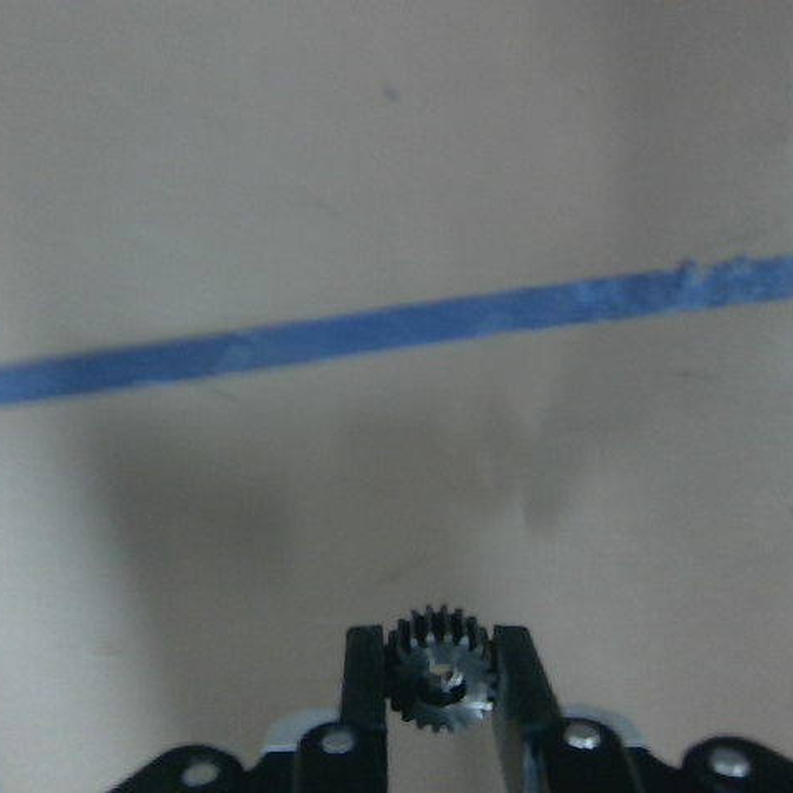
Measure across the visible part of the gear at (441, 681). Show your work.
Real size ≈ 2.4 cm
Edges: (441, 608), (441, 727)
Apparent size = 727 − 608 = 119 px
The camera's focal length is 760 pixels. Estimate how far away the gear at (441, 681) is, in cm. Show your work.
Depth = focal length × real size ÷ apparent size = 760 × 2.4 ÷ 119 = 15.3 cm
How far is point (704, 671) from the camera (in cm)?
23.7
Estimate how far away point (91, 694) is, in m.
0.241
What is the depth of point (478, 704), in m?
0.157
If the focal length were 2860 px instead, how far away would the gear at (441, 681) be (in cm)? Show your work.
Depth = focal length × real size ÷ apparent size = 2860 × 2.4 ÷ 119 = 57.7 cm
